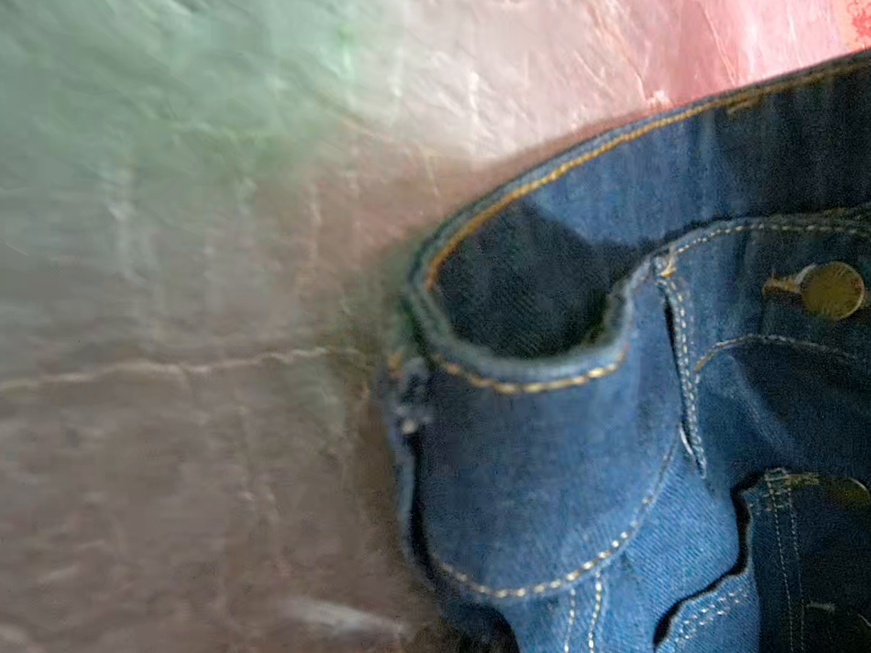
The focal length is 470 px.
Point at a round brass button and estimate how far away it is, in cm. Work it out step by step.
Position in the image: (835, 285)
Opposite edges: (820, 266), (845, 317)
Size in pixels = sqrt((845 - 820)^2 + (317 - 266)^2) = 57 px
True size ≈ 1.4 cm
Distance from the camera = focal length * true size / size in pixels = 470 * 1.4 / 57 = 11.5 cm
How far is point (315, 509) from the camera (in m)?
0.077
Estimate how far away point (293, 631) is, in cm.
7.6
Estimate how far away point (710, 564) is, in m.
0.139
